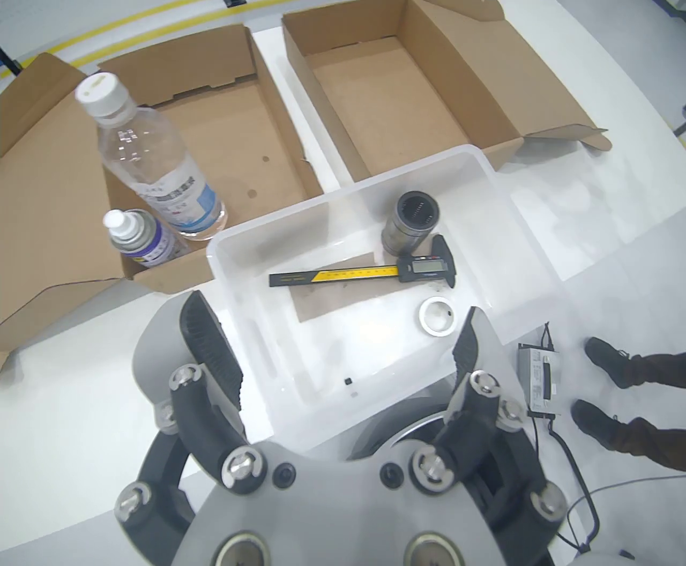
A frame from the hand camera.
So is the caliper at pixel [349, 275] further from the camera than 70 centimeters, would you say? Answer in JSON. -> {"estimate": false}
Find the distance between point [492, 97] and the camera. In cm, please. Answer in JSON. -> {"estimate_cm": 32.6}
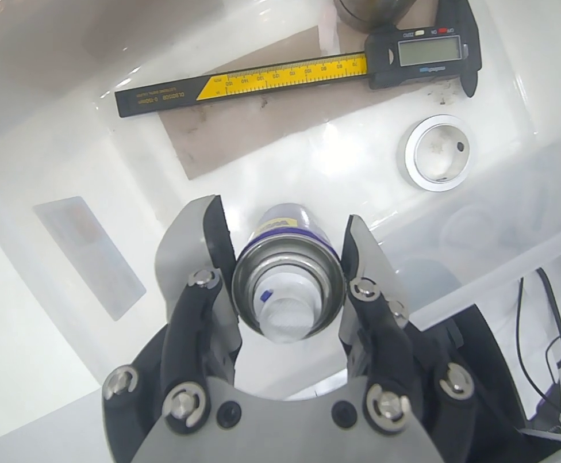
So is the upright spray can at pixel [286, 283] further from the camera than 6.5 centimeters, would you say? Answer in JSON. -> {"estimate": true}
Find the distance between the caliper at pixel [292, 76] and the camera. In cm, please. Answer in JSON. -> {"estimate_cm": 16.6}
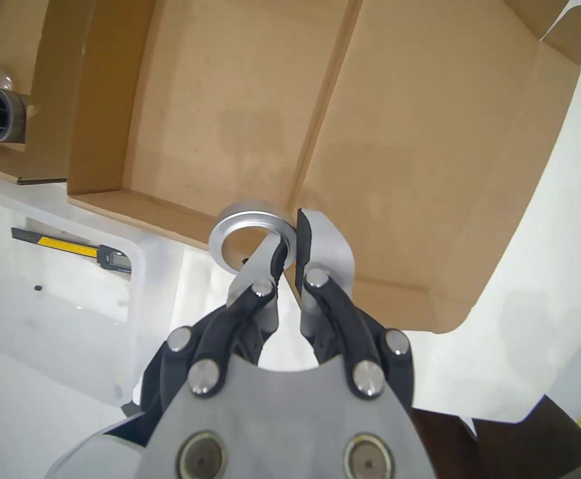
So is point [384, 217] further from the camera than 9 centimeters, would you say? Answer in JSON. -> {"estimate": true}
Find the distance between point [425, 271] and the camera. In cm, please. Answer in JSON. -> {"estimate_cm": 24.6}
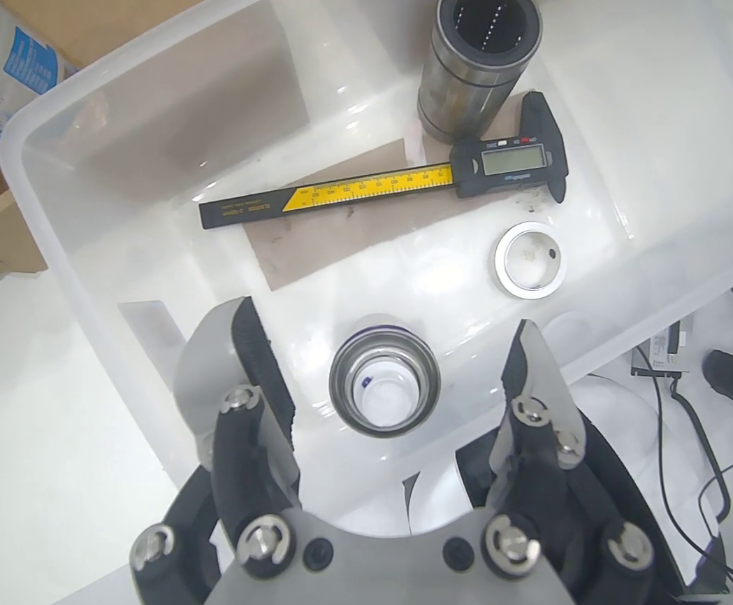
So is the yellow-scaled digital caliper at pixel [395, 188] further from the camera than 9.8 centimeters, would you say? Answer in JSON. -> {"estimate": true}
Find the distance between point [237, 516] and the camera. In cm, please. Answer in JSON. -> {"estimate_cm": 6.8}
